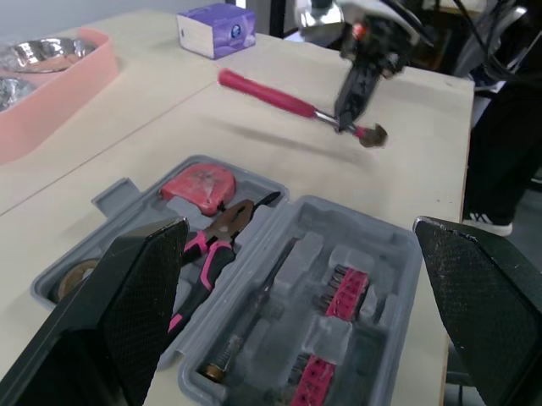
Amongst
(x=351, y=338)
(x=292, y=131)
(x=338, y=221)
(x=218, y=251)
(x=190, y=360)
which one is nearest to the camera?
(x=190, y=360)

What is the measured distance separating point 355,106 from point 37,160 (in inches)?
13.65

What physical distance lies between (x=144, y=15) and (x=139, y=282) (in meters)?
0.867

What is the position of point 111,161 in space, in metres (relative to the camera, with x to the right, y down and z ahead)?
(-0.177, -0.042, 0.371)

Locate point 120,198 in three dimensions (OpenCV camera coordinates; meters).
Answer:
(-0.134, -0.001, 0.297)

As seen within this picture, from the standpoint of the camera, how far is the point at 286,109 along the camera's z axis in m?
0.360

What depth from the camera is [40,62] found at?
0.491 metres

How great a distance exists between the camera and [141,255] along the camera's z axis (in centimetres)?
7.0

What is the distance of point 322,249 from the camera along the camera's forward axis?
283 mm

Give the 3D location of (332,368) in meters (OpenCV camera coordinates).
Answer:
(0.039, 0.106, 0.207)

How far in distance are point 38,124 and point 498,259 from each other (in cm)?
45.6

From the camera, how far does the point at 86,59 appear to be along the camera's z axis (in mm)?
453

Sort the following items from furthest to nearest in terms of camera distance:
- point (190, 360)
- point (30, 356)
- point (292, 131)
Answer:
1. point (292, 131)
2. point (190, 360)
3. point (30, 356)

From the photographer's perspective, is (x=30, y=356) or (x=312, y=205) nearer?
(x=30, y=356)

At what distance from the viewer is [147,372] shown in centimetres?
7.2

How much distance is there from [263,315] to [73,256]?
154mm

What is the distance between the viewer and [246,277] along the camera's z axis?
0.250 m

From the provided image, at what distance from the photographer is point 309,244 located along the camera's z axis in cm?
28.4

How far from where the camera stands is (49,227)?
0.295m

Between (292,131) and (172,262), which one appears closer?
(172,262)

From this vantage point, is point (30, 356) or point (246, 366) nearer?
point (30, 356)

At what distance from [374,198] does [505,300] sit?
0.981ft

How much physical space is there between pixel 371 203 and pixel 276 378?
0.203 meters
